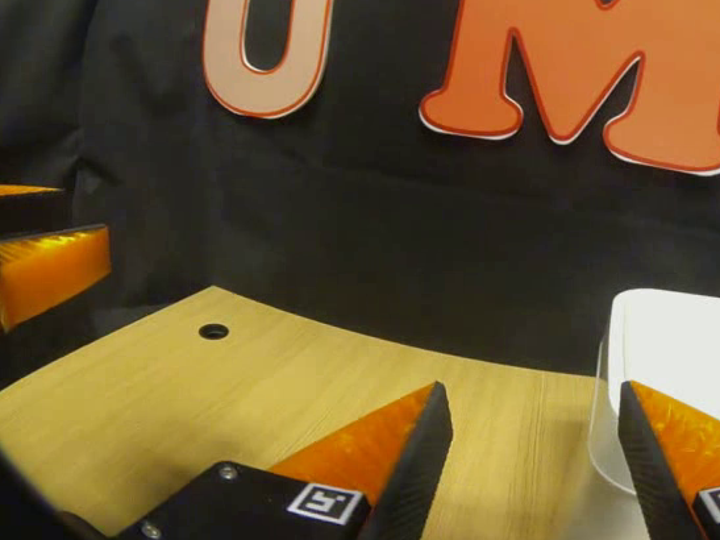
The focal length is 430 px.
What is the distance between the camera and the surface at (438,316)?
=> 0.610 m
How far does the camera sit from the surface at (658,444)?
=> 0.087 m
Who's farther from the camera here, the surface at (202,48) or the surface at (336,16)?
=> the surface at (202,48)
Depth to the surface at (246,125), please.
=> 0.571 m
How far into the scene is the surface at (436,185), counting from the camera?
=> 0.478 m
